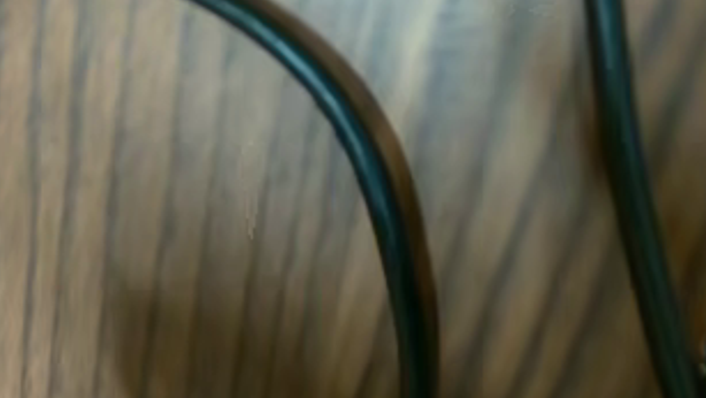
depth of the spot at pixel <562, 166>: 10 centimetres.
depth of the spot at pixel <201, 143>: 12 centimetres.
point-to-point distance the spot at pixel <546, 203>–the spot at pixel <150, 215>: 6 centimetres.
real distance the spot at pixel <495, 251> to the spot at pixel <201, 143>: 5 centimetres.
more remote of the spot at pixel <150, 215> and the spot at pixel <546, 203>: The spot at pixel <150, 215>.
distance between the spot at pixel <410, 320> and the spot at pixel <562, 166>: 3 centimetres.
